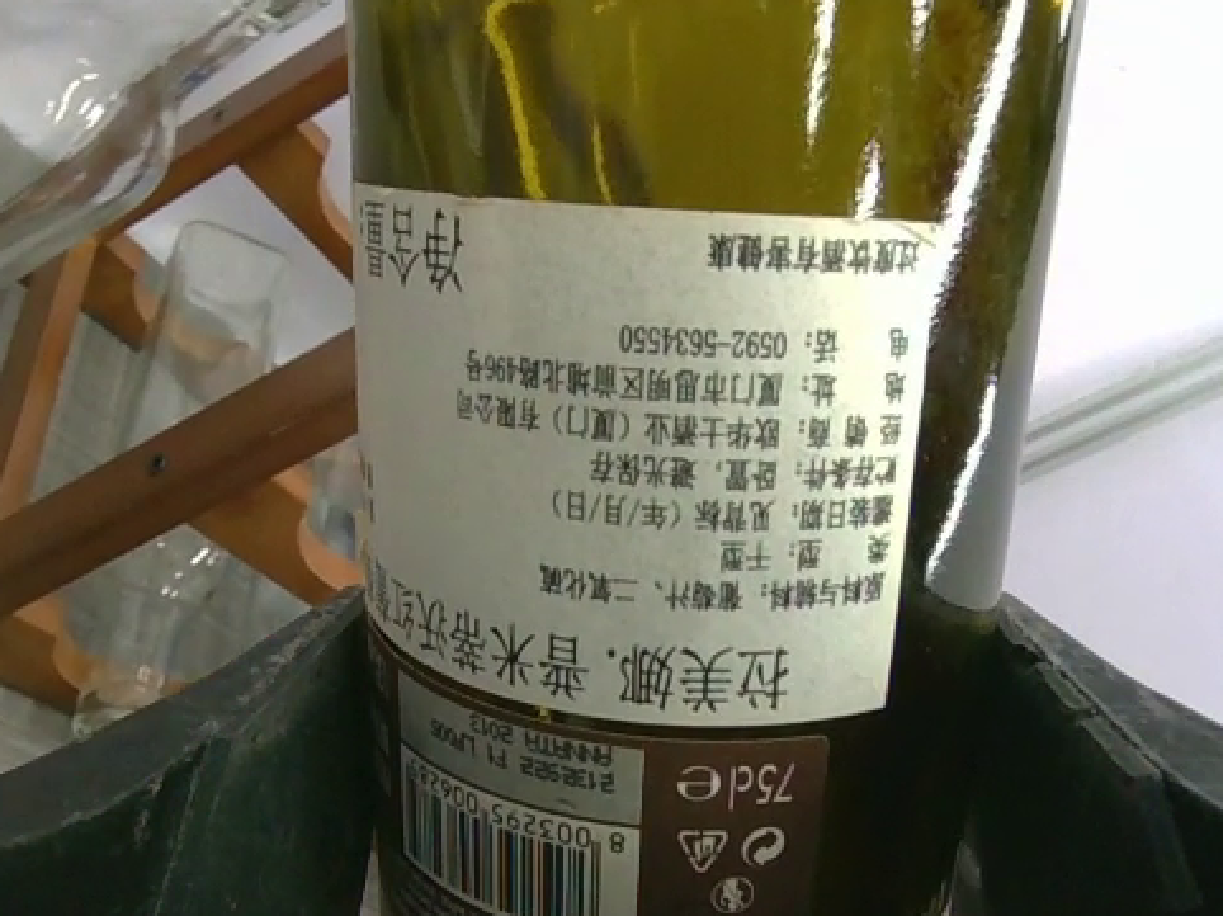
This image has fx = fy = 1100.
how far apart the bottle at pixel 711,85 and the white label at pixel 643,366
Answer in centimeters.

The 3D distance between the bottle at pixel 711,85 and the white label at pixel 643,366 comes to 2.3 cm.

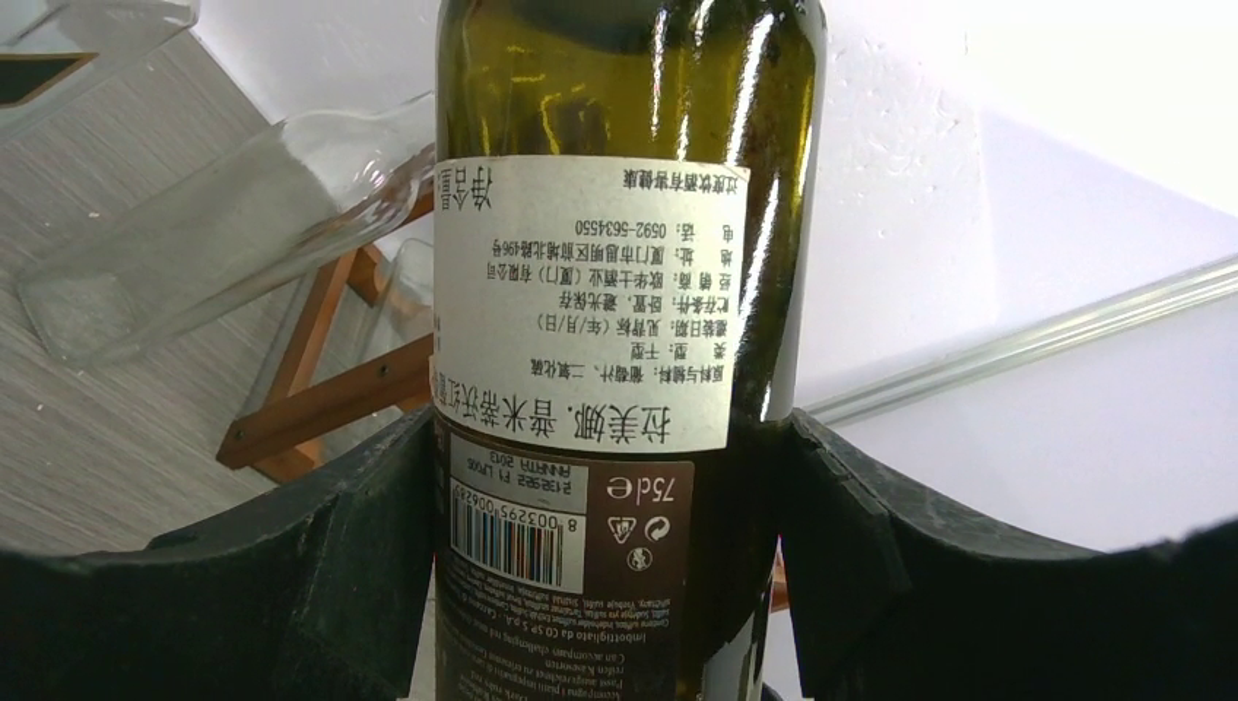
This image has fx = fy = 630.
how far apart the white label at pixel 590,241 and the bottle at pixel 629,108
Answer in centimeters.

The 3D distance between the white label at pixel 590,241 and the bottle at pixel 629,108 comes to 2.0 cm.

